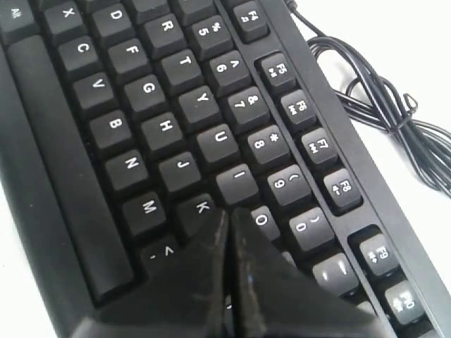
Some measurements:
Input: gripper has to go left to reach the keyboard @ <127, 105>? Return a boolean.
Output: true
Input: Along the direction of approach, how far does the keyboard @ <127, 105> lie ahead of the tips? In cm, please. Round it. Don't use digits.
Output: four centimetres
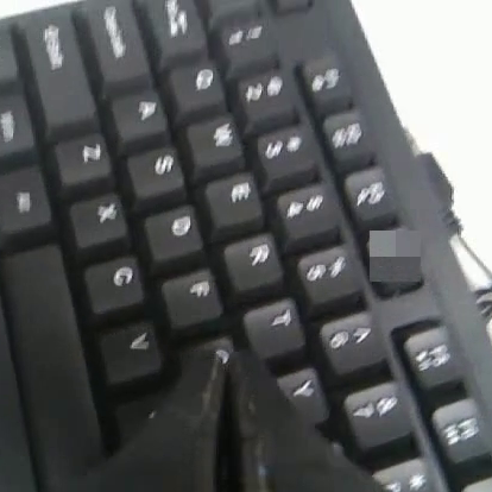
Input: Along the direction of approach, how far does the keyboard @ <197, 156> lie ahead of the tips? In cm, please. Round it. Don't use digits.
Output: seven centimetres
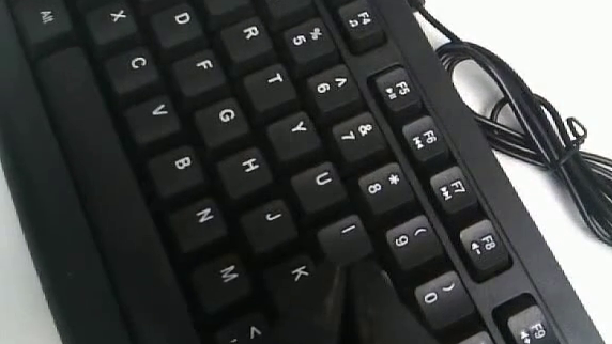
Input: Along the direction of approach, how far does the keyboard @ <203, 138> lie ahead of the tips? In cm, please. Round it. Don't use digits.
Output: six centimetres
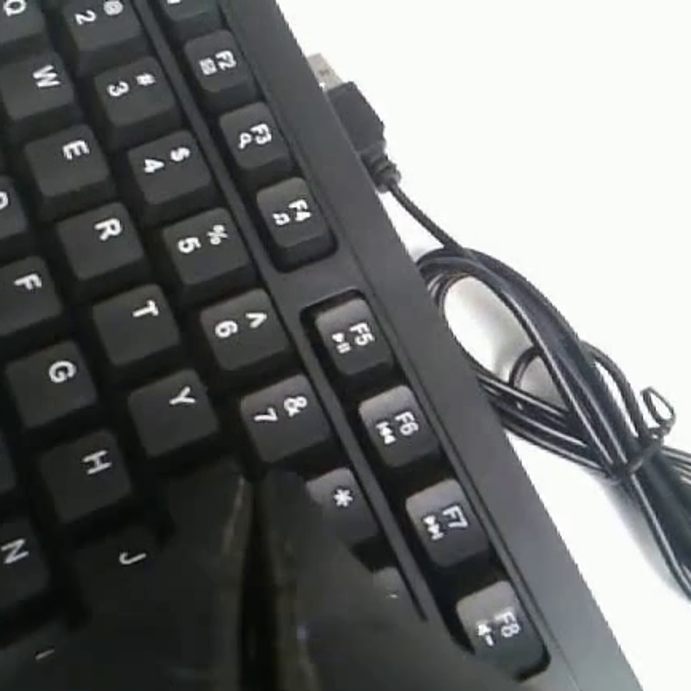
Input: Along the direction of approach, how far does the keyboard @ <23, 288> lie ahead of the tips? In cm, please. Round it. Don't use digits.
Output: five centimetres
